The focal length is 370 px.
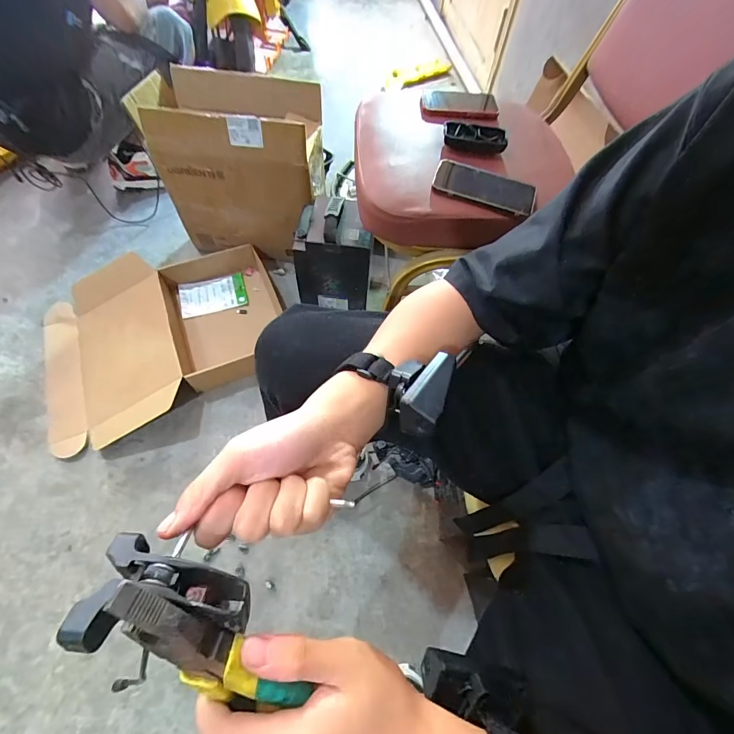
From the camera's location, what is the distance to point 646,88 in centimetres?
62.0

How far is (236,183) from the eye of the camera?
0.897 meters

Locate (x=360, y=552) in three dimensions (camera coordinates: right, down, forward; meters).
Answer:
(-0.014, 0.388, 0.765)

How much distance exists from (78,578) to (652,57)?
139.3cm

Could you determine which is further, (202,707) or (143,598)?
(202,707)

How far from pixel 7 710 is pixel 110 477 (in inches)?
15.46

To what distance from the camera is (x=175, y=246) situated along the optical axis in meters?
1.166

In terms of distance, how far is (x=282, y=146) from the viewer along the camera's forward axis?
0.810m

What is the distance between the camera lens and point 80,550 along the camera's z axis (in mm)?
747

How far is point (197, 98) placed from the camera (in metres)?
0.946

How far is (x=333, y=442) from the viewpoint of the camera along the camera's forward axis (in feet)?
0.830

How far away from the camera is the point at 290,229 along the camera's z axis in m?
1.049

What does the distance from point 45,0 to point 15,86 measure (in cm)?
21.9

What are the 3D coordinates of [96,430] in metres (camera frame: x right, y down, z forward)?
(-0.630, 0.147, 0.855)

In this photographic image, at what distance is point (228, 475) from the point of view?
21.4cm

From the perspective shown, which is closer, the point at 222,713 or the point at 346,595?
the point at 222,713

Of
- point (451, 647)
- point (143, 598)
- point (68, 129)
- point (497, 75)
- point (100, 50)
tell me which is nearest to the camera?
point (143, 598)

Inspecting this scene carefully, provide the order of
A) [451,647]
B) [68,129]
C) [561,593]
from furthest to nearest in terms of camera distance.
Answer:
[68,129] → [451,647] → [561,593]

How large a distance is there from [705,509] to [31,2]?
4.922 ft

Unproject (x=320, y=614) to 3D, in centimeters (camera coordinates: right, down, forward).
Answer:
(-9.1, 48.1, 71.2)

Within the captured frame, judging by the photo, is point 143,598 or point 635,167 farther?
point 635,167

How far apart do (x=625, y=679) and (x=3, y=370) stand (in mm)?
1324

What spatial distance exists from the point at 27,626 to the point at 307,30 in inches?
89.72
